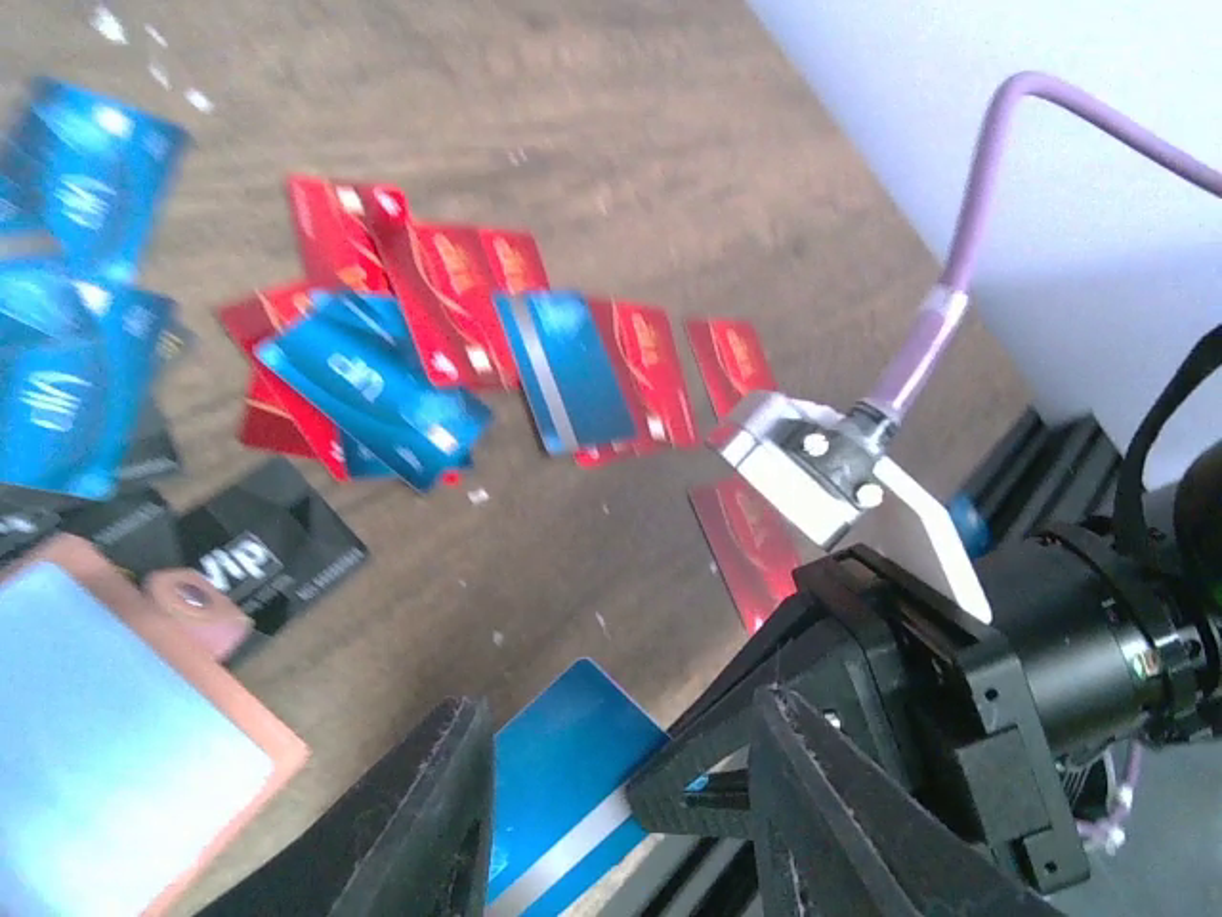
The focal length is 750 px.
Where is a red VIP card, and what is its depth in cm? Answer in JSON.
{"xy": [745, 530], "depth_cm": 38.6}
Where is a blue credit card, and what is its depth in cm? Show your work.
Location: (575, 396)
Edges: (537, 293), (593, 446)
Size in the image = √((593 − 537)² + (446 − 293)²) = 163 px
Physical size ≈ 8.4 cm
Depth = focal length × physical size / size in the image = 750 × 8.4 / 163 = 38.7 cm
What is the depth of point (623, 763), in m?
0.22
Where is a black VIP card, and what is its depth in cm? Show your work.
Location: (270, 543)
Edges: (221, 492), (314, 601)
Size in the image = √((314 − 221)² + (601 − 492)²) = 143 px
Physical size ≈ 5.1 cm
Depth = focal length × physical size / size in the image = 750 × 5.1 / 143 = 26.7 cm
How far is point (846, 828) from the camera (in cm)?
6.2
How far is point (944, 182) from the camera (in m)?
0.63
